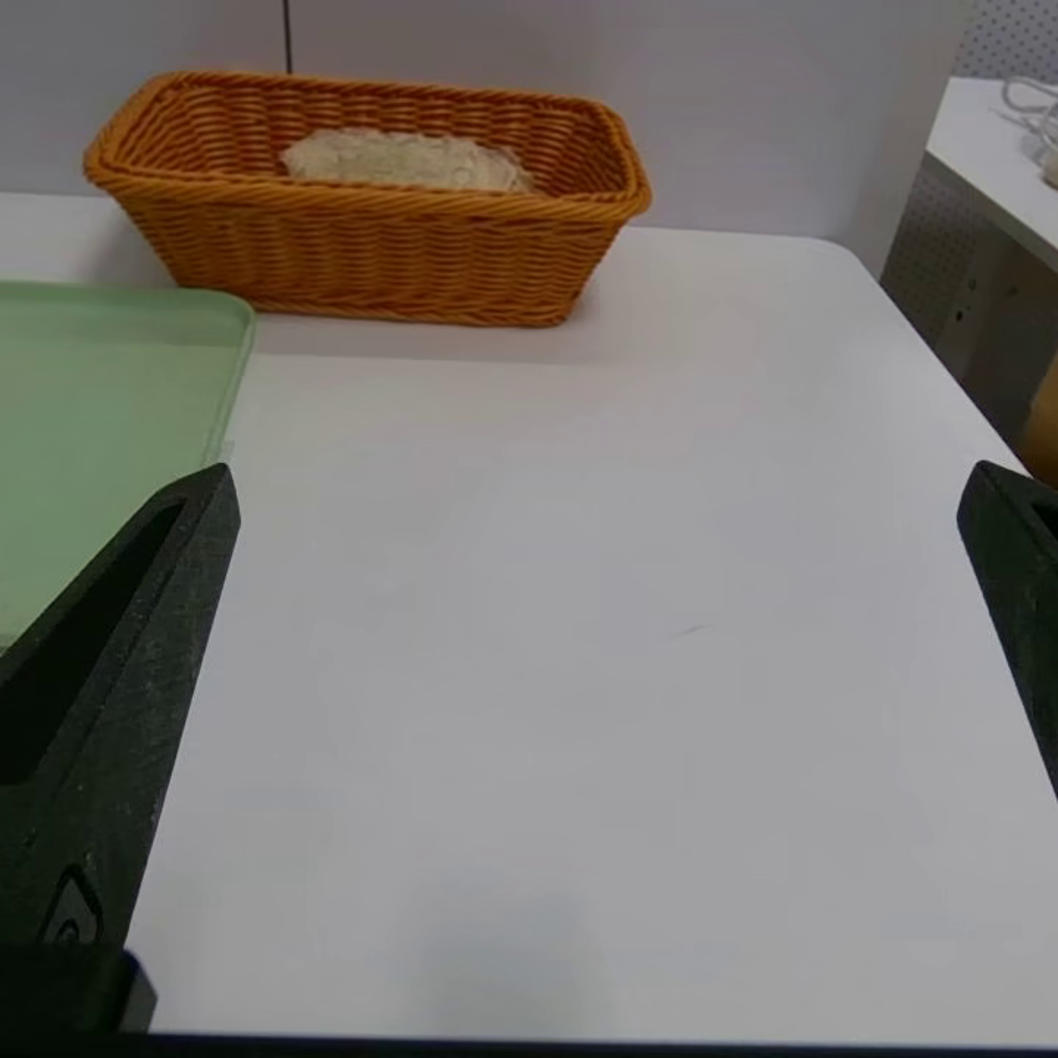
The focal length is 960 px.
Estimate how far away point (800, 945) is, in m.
0.280
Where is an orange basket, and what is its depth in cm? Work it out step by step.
Position in the image: (437, 254)
Opposite edges: (90, 180), (631, 217)
Apparent size = √((631 − 90)² + (217 − 180)²) = 542 px
Actual size ≈ 26.8 cm
Depth = focal length × actual size ÷ apparent size = 960 × 26.8 ÷ 542 = 47.5 cm
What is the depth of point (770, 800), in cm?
31.9
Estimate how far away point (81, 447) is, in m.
0.432
